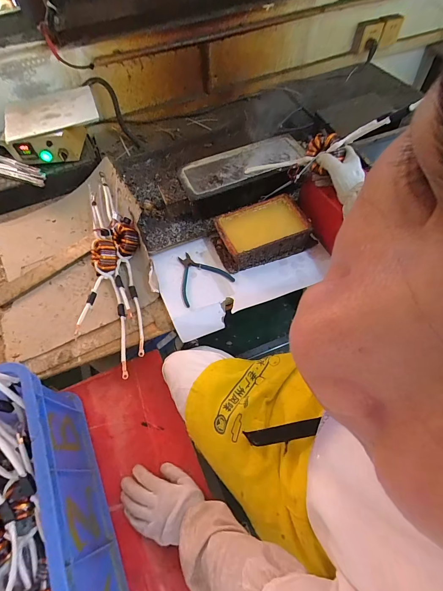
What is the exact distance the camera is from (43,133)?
0.816 m

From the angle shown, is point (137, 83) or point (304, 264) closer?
point (304, 264)

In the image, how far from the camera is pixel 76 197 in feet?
2.952

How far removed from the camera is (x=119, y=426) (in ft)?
2.019

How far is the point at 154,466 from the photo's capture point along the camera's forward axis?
57.4cm

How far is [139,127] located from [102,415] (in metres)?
0.940

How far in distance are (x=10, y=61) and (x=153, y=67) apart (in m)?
0.415

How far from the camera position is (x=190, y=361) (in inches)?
24.12

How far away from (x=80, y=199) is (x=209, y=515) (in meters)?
0.864

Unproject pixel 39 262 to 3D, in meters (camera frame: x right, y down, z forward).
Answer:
(-0.481, -0.086, 0.785)

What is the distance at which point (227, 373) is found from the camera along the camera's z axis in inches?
22.85

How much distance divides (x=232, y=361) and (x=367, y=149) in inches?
28.63

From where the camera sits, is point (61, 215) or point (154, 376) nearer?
point (154, 376)

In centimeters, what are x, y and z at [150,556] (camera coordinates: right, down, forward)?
(-12.1, 44.5, 50.8)

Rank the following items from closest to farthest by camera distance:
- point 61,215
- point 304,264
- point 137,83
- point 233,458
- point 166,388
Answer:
point 233,458 < point 166,388 < point 304,264 < point 61,215 < point 137,83

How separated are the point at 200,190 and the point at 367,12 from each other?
1.127 metres

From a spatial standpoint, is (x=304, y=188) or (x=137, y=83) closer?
(x=304, y=188)

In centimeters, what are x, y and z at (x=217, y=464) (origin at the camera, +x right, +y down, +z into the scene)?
(-0.8, 29.0, 51.2)

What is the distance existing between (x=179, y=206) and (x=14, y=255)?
0.470 metres

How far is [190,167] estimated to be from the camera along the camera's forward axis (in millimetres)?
783

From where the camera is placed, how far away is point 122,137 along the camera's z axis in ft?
3.396

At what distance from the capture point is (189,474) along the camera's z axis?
0.551 metres

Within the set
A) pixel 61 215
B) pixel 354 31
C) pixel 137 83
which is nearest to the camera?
pixel 61 215
